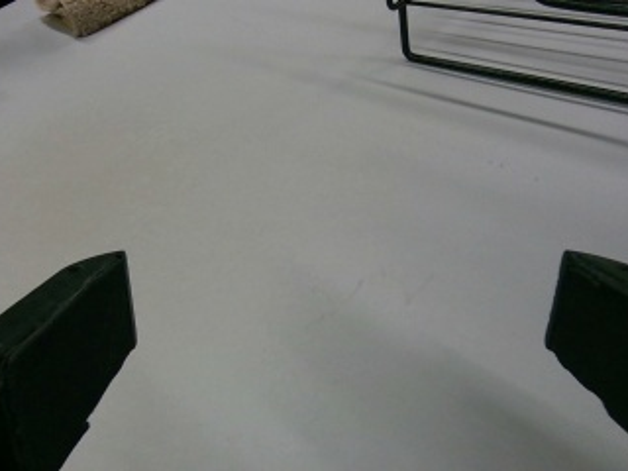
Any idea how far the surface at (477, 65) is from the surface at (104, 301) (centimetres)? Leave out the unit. 22.0
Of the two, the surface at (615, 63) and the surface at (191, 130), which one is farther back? surface at (191, 130)
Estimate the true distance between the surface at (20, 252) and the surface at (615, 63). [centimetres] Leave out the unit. 30.8
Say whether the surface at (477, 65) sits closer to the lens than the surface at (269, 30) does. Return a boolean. True
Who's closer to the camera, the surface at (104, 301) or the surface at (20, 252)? surface at (104, 301)
